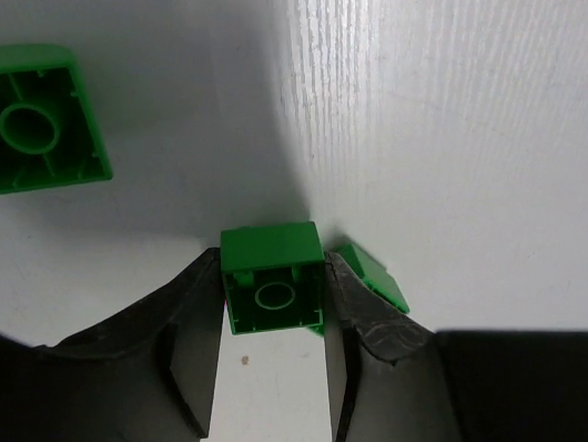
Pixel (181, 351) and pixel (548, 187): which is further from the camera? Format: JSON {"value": "pixel (548, 187)"}
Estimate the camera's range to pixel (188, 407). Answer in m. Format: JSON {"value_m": 0.092}
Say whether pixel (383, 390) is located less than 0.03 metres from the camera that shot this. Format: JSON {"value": false}
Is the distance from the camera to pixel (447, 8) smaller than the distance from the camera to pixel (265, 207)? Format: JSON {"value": true}
